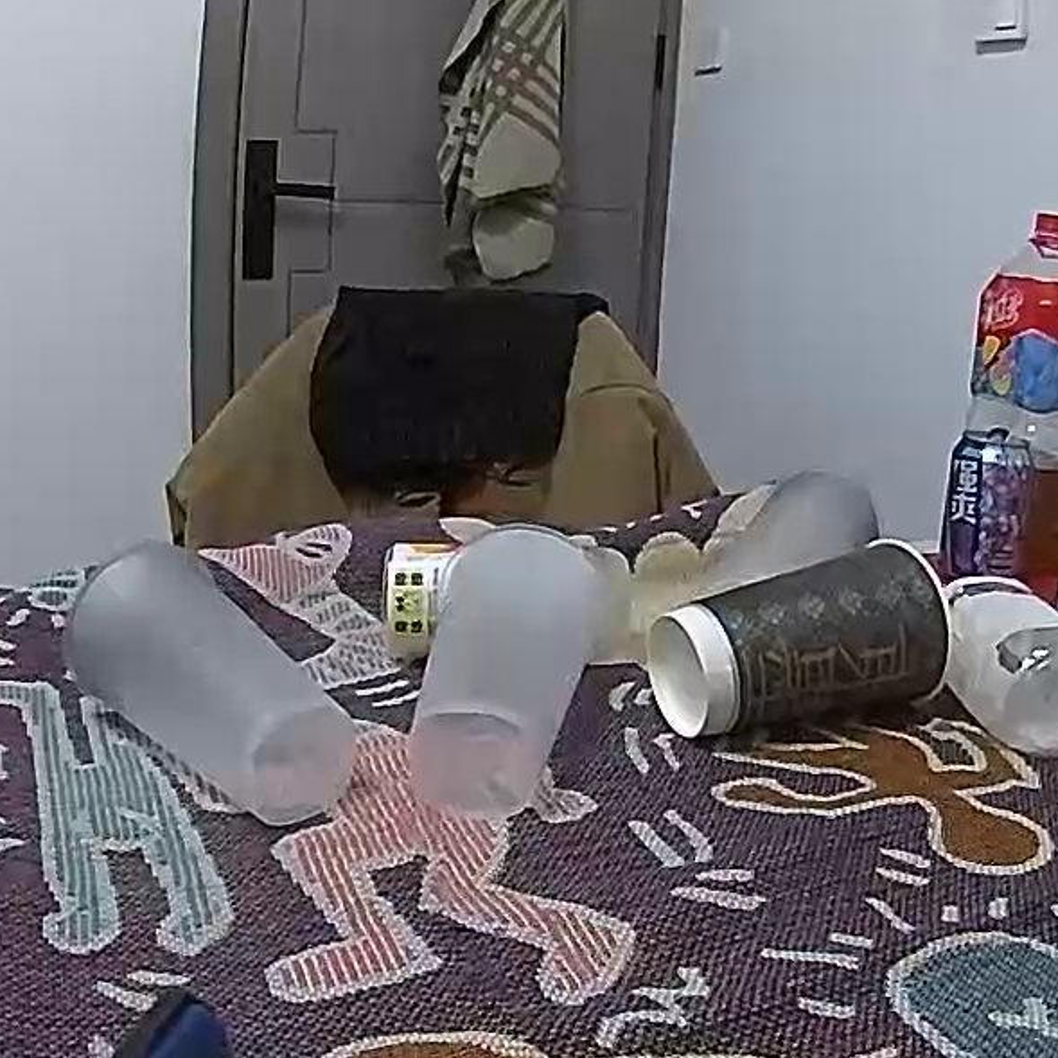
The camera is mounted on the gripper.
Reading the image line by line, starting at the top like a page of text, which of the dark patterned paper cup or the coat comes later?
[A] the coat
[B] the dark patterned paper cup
[B] the dark patterned paper cup
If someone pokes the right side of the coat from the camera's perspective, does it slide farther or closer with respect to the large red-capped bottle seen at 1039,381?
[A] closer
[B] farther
[B] farther
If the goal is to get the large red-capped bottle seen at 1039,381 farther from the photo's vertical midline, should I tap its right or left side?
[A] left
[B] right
[A] left
